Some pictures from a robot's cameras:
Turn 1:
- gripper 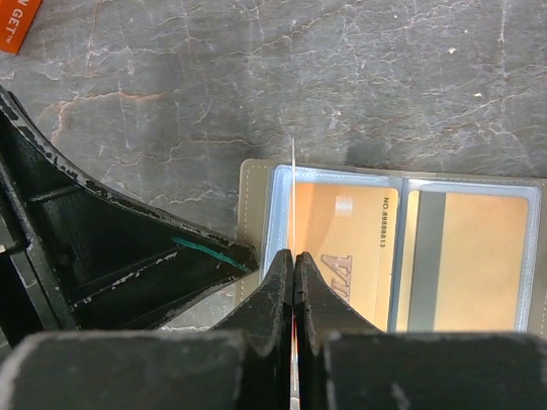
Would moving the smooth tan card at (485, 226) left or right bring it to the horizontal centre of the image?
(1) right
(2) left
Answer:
(2)
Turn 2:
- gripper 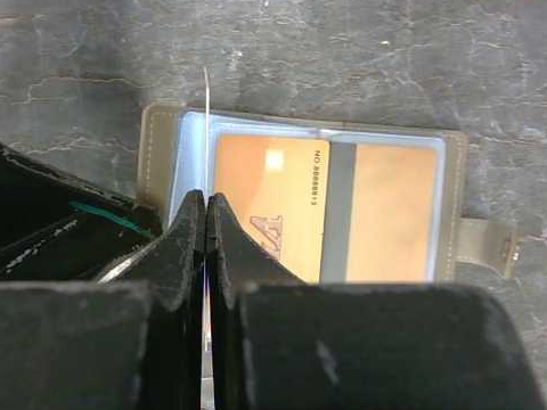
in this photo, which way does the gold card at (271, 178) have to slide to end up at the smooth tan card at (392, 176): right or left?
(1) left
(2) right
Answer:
(2)
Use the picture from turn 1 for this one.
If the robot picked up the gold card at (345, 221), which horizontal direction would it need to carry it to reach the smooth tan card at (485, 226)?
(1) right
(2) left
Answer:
(1)
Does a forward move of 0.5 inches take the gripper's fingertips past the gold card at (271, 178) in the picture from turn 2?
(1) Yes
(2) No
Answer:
(2)
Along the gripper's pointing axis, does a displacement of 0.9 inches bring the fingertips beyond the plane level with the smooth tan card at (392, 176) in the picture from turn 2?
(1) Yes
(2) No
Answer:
(2)
